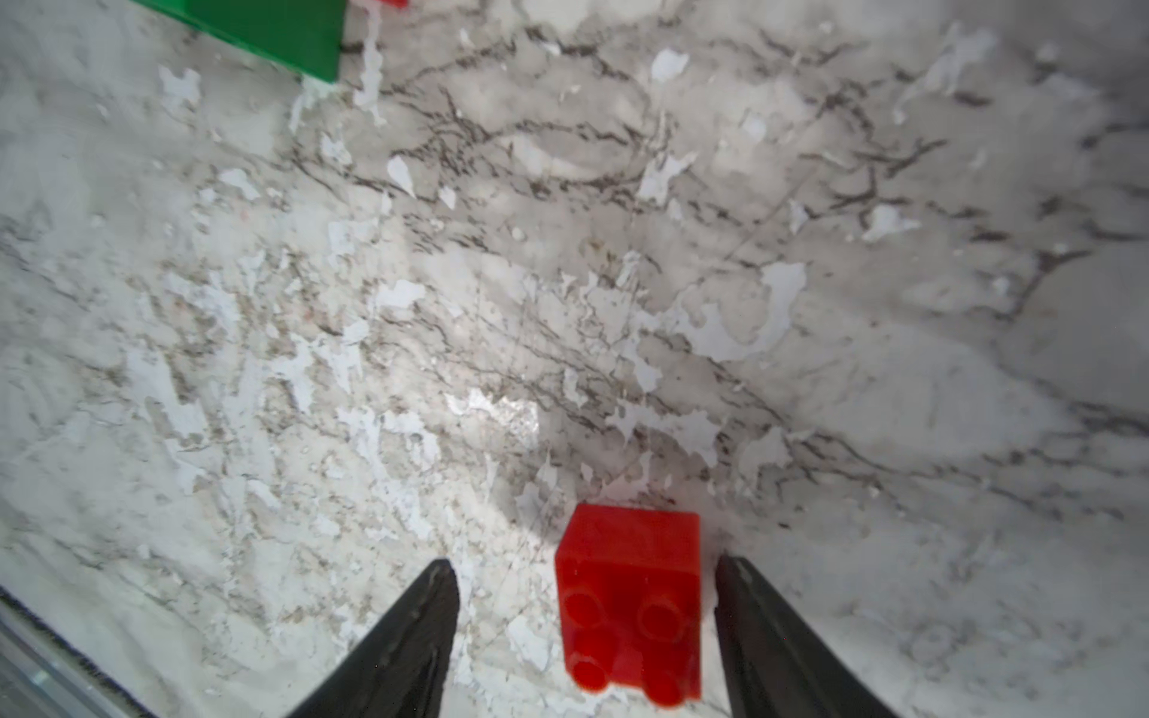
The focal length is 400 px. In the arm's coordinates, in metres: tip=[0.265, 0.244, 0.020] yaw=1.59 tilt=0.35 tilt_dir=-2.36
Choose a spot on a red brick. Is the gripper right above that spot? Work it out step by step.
Red brick: pixel (628, 591)
Going straight down, the gripper lands at: (580, 586)
Gap right in the picture ≈ 0.012 m
Gap up in the picture ≈ 0.007 m
Picture right, in the arm's axes = (cos(yaw), sin(yaw)) = (cos(1.59), sin(1.59)) = (-0.019, 1.000)
Picture up, in the arm's axes = (-sin(yaw), cos(yaw)) = (-1.000, -0.019)
Move = gap right × picture right + gap up × picture up = 0.012 × (-0.019, 1.000) + 0.007 × (-1.000, -0.019) = (-0.007, 0.012) m
New position = tip + move = (0.265, 0.244) + (-0.007, 0.012) = (0.258, 0.256) m
Distance to move = √((-0.007)² + 0.012²) = 0.014 m
Lined up (within 0.02 m)? 0.014 < 0.02, so yes
